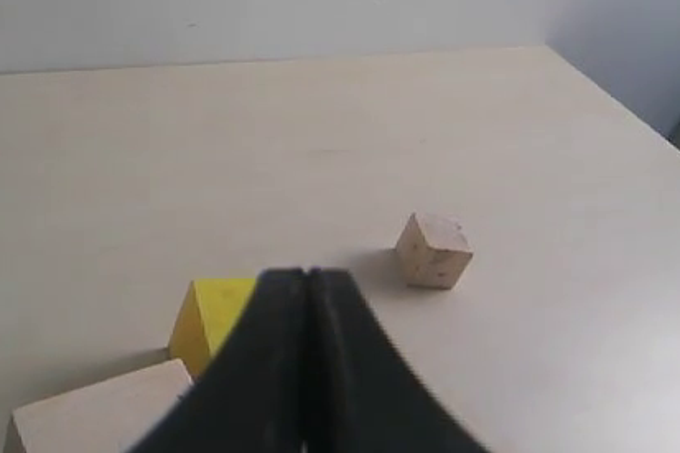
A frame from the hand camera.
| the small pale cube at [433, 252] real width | 5.8 cm |
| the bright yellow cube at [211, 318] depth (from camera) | 44.0 cm |
